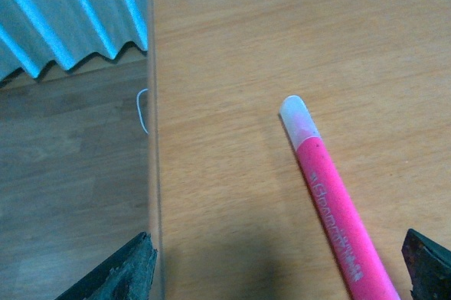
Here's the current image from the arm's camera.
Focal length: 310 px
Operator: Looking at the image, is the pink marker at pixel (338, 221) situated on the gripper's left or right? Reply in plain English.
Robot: Going by the photo, right.
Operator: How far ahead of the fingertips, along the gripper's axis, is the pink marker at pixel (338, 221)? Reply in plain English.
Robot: About 30 mm.
